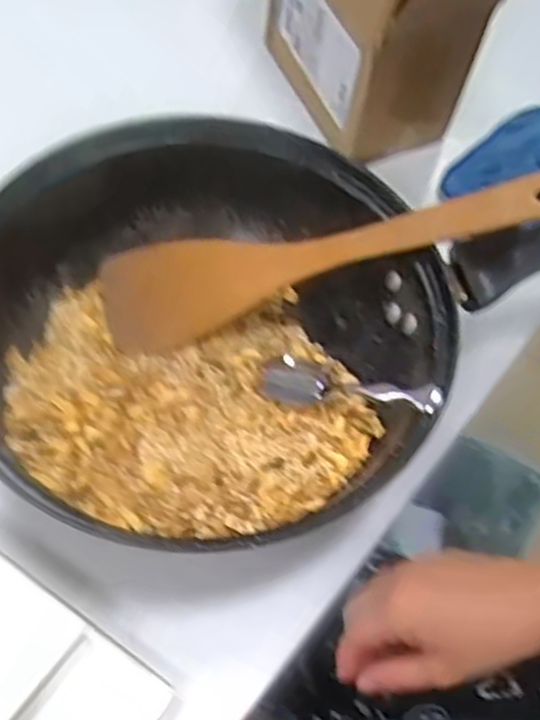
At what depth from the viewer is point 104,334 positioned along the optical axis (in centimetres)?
58.3

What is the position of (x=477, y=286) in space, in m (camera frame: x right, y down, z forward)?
(0.136, -0.044, 0.557)

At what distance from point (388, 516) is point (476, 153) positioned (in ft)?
1.17

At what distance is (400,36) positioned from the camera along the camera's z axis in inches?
24.45

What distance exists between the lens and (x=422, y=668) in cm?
42.0

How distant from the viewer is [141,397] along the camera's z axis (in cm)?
54.6

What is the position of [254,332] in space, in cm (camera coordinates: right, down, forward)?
(-1.4, -1.7, 61.4)

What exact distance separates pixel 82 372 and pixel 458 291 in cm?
26.5

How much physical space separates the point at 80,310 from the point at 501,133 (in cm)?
39.3

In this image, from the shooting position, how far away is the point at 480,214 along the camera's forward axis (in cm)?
53.5

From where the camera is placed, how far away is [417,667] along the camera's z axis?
1.383 ft

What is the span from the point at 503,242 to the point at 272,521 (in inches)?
9.40

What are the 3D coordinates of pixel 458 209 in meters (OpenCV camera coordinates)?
(0.117, -0.089, 0.536)

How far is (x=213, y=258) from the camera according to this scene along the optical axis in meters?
0.58

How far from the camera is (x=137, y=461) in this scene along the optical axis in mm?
490

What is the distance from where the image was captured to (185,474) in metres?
0.49

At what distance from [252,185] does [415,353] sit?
180mm
